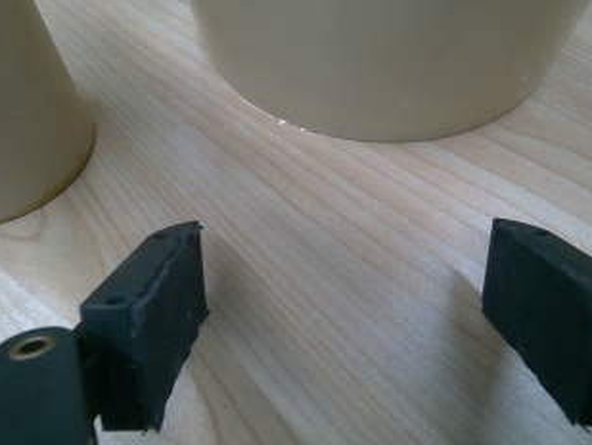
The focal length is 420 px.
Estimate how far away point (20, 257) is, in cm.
11.2
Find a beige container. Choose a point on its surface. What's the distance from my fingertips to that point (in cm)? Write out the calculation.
Where the fingertips would meet: at (340, 238), depth ~ 11.2 cm
Beige container: at (372, 62), depth ~ 10.6 cm
Forward = object depth - fingertip depth = 10.6 - 11.2 = -0.6 cm
Right of the fingertips ~ 0.8 cm
Down from the fingertips ~ -4.5 cm
Total distance = sqrt(forward**2 + right**2 + down**2) = sqrt((-0.6)**2 + 0.8**2 + (-4.5)**2) = 4.6 cm
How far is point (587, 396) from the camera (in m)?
0.061
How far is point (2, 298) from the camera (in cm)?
10.6
